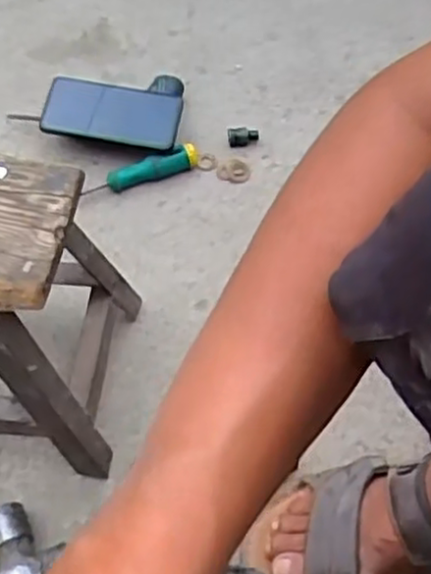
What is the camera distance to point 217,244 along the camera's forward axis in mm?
765

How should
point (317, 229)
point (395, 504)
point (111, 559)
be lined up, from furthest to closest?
1. point (395, 504)
2. point (317, 229)
3. point (111, 559)

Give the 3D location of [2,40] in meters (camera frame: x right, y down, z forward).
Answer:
(-0.256, -0.296, 0.840)

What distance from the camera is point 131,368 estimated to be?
27.44 inches

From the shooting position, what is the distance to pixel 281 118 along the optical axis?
83.7 centimetres

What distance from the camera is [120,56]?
862mm

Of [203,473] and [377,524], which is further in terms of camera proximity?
[377,524]

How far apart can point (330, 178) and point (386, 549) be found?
0.374 metres

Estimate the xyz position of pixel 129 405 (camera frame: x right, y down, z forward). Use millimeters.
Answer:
(-81, 110, 681)

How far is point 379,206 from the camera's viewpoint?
0.907 ft

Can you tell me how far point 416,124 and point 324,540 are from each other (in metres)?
0.394

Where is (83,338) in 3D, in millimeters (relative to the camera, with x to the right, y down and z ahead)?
(-118, 45, 652)

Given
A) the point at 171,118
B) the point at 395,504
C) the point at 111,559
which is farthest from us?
the point at 171,118

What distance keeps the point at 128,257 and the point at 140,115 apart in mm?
157

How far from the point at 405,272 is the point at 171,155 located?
587mm

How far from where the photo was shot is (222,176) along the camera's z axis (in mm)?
806

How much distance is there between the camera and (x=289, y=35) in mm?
887

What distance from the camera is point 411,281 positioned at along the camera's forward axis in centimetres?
21.9

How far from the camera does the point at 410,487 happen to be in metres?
0.560

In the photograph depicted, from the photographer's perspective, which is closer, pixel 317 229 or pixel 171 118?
pixel 317 229

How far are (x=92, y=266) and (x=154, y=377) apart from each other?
13.6 centimetres

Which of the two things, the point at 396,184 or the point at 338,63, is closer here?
the point at 396,184

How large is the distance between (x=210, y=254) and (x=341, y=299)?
0.516m
